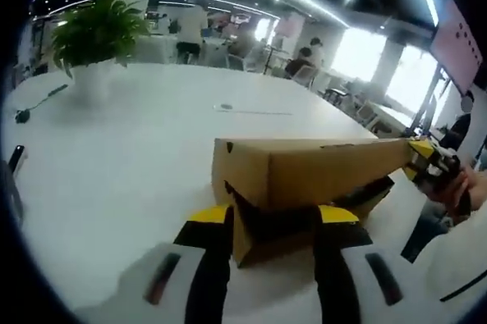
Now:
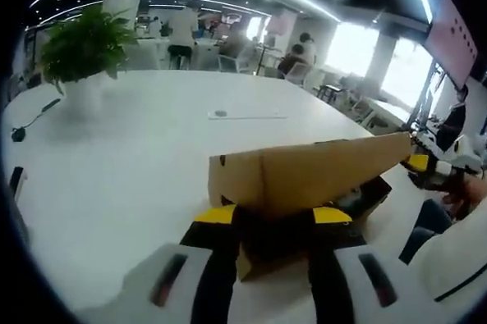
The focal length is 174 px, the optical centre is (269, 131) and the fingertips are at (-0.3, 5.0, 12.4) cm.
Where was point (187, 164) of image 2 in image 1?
[191, 151]
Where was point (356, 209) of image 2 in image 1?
[356, 198]
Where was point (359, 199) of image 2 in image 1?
[359, 191]
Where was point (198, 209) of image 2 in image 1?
[200, 194]
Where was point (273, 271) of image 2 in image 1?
[273, 258]
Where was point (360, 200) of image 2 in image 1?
[360, 191]
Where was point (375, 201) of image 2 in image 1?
[376, 193]
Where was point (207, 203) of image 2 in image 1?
[210, 188]
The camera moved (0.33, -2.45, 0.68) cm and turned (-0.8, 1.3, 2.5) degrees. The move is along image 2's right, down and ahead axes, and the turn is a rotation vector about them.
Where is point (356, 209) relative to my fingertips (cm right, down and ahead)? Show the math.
Same point in image 1: (356, 198)
Lens distortion: too large to triangulate
Estimated depth ≈ 24.3 cm
Right of the camera ≈ 14.6 cm
Down from the camera ≈ 13.0 cm
From the fingertips = (right, down, depth) - fingertips = (14.6, 13.0, 24.3) - (-0.3, 5.0, 12.4) = (14.9, 8.0, 11.9) cm
Would closing now pinch that exact spot? no
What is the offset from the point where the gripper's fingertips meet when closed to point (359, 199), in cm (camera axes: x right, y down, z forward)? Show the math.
Same point in image 1: (359, 191)
Lens distortion: too large to triangulate
Estimated depth ≈ 26.4 cm
Right of the camera ≈ 16.1 cm
Down from the camera ≈ 12.1 cm
From the fingertips = (right, down, depth) - fingertips = (16.1, 12.1, 26.4) - (-0.3, 5.0, 12.4) = (16.4, 7.1, 14.0) cm
Would closing now pinch that exact spot? no
